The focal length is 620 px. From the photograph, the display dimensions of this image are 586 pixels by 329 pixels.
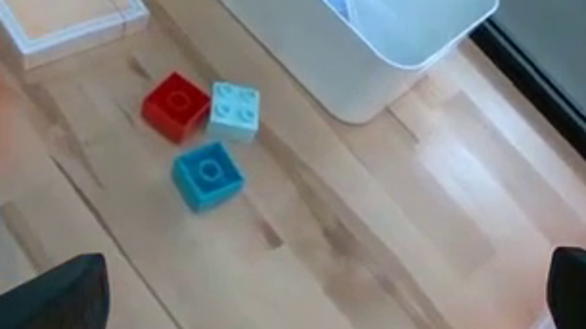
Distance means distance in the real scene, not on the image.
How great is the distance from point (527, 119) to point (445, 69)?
8.2 centimetres

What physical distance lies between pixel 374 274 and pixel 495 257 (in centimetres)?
10.0

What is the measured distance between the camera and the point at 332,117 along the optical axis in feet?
1.506

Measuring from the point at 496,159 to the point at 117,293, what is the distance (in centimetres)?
30.7

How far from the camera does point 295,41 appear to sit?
17.32 inches

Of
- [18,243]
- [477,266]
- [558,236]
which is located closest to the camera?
[18,243]

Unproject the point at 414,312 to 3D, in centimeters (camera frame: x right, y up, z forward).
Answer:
(7.9, -9.6, 40.3)

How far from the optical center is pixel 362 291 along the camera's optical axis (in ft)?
1.306

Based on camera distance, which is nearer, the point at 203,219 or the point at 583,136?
the point at 203,219

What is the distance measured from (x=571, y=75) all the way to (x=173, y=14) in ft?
5.996

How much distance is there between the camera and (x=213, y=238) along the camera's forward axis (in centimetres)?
38.2

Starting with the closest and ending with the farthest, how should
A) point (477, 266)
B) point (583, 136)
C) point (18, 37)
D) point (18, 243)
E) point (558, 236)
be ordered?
1. point (18, 243)
2. point (18, 37)
3. point (477, 266)
4. point (558, 236)
5. point (583, 136)

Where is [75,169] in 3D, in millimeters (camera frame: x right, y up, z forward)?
(-131, -3, 375)

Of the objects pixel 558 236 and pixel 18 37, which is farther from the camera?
pixel 558 236

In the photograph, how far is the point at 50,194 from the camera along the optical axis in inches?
14.29

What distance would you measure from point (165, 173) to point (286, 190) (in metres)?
0.080

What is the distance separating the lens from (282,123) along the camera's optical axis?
442mm

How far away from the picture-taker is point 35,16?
0.397 meters

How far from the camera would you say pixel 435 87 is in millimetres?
509

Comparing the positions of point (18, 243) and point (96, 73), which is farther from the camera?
point (96, 73)

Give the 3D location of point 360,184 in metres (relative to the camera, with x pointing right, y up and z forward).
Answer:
(0.048, -0.014, 0.439)

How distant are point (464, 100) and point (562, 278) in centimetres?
42.5

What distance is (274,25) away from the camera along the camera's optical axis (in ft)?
1.464
